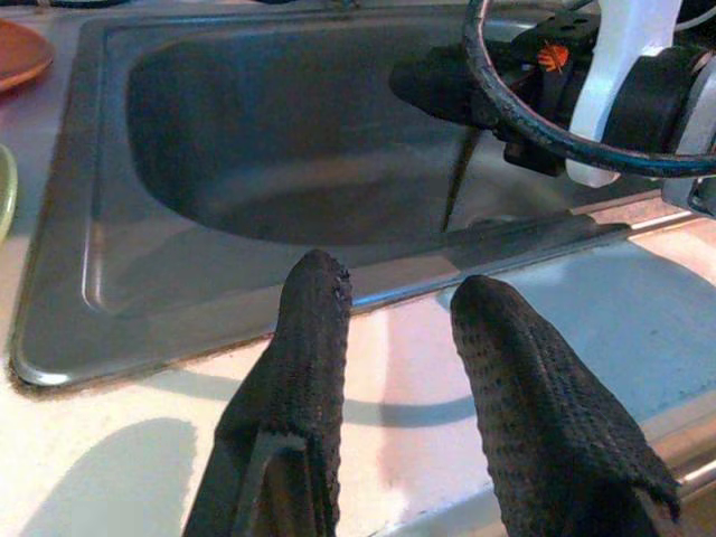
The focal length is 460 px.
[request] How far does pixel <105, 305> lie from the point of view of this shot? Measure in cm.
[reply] 14.7 centimetres
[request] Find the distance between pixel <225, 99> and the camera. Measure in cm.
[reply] 41.8 centimetres
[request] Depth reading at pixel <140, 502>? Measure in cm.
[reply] 10.5 centimetres
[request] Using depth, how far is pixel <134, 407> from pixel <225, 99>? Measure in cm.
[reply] 36.3 centimetres
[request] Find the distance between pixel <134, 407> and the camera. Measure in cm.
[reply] 12.0 centimetres
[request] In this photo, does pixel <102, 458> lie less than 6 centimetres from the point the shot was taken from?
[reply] nope
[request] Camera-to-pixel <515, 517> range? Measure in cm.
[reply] 6.7 centimetres
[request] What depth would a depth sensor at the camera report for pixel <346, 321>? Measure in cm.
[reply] 8.7 centimetres
